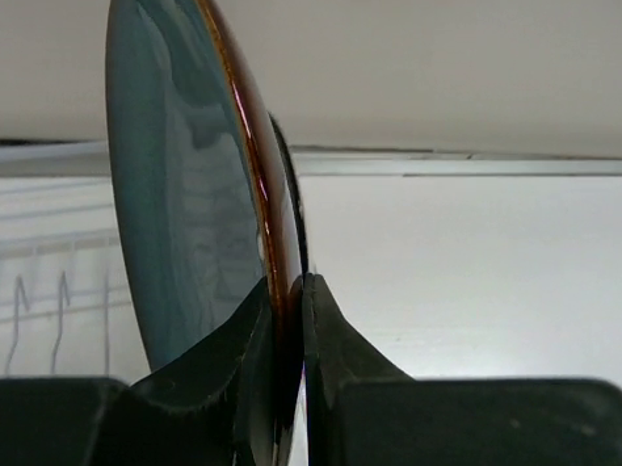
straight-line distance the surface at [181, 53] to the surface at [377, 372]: 5 inches
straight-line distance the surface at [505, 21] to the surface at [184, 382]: 19 inches
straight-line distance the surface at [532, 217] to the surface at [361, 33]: 10 inches
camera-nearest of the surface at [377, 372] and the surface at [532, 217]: The surface at [377, 372]
